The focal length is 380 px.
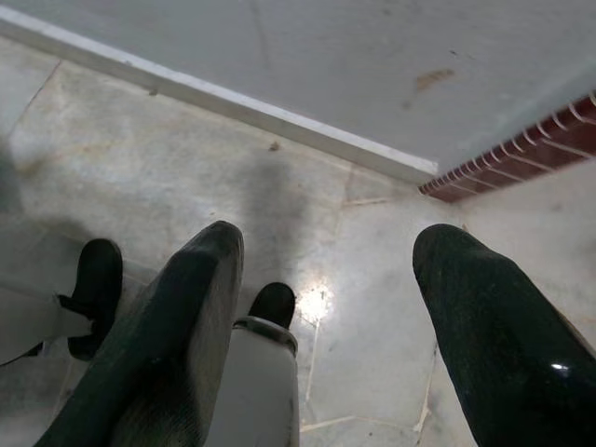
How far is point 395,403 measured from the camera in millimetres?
624

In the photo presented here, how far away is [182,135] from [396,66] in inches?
16.31

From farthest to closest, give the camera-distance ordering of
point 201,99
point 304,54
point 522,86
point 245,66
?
point 201,99 > point 245,66 > point 304,54 > point 522,86

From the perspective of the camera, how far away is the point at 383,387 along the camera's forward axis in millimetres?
626

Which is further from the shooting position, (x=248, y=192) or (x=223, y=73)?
(x=248, y=192)

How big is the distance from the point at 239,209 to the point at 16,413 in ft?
1.593

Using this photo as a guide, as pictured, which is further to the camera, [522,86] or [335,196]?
[335,196]

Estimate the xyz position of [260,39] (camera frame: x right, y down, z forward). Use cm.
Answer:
(-4.3, -19.5, 40.8)

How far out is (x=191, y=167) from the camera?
2.143 feet

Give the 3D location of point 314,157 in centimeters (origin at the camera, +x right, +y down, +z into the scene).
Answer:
(2.5, -10.7, 65.7)

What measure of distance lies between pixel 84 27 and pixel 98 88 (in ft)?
0.469

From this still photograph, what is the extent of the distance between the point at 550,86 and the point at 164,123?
1.858ft

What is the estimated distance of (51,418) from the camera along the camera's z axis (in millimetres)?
608

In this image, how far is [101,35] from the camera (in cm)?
54.0

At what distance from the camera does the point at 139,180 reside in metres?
0.651

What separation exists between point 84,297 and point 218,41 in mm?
455

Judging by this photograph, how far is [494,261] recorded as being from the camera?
7.3 centimetres

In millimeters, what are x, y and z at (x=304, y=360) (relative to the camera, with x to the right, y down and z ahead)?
(7, 235, 630)

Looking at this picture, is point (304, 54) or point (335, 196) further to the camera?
point (335, 196)

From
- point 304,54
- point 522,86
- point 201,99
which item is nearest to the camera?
point 522,86

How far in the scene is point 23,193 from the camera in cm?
65.0

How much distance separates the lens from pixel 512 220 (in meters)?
0.645

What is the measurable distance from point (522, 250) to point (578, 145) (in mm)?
365
